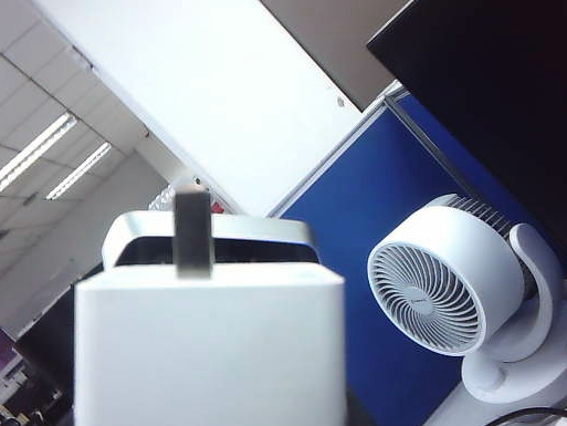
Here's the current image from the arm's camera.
depth reading for the spot at (x=454, y=243) (centimeters): 61.8
grey prong position in the image: (x=192, y=230)
pixel of the white fan: (x=461, y=297)
